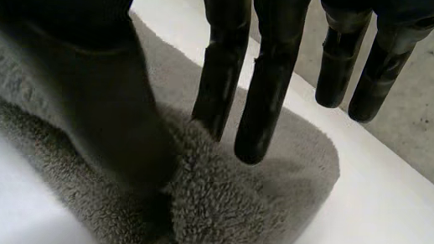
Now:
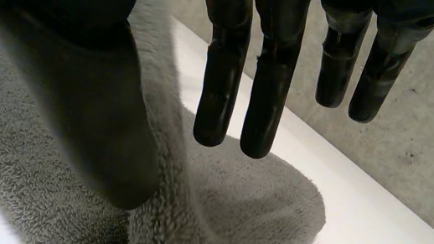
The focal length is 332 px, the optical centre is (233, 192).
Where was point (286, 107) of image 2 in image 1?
[298, 75]
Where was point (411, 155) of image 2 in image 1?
[426, 121]
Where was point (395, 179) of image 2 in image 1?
[408, 146]
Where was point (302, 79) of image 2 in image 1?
[314, 45]
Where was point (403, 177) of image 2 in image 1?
[417, 144]
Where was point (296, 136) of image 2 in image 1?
[308, 103]
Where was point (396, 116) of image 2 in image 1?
[412, 81]
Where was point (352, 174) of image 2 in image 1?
[365, 141]
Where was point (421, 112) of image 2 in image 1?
out of view
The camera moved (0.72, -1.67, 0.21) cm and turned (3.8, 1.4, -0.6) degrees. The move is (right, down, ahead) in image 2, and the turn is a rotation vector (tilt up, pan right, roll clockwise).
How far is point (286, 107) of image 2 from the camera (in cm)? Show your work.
Match in image 1: (298, 75)
Lens distortion: small
With the camera's turn undone = (298, 75) rotated by (-3.8, -1.4, 0.6) degrees = (289, 100)
Parallax in y = 100 - 107 = -7 px, too small to triangulate
Depth by eye ≈ 73.6 cm
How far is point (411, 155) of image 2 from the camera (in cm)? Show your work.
Match in image 1: (426, 121)
Lens distortion: small
With the camera's turn undone = (426, 121) rotated by (-3.8, -1.4, 0.6) degrees = (414, 146)
Parallax in y = 146 - 155 = -9 px, too small to triangulate
Depth by eye ≈ 61.2 cm
